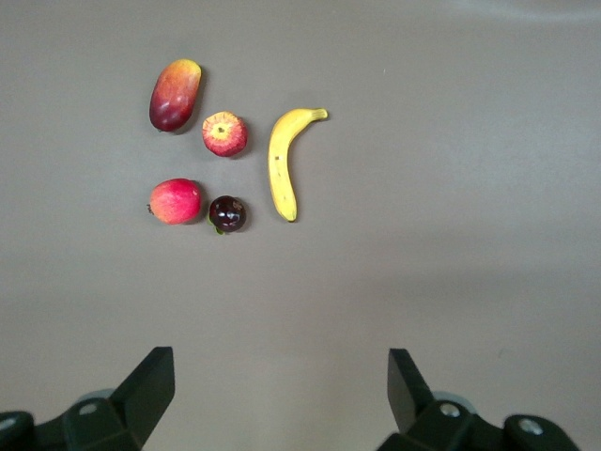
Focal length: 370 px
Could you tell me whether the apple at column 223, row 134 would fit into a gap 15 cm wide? yes
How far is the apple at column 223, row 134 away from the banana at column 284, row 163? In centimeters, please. ~10.3 cm
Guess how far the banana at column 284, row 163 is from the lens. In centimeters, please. Around 58.9 cm.
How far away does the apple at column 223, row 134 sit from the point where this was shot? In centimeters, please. Roughly 55.9 cm from the viewpoint.
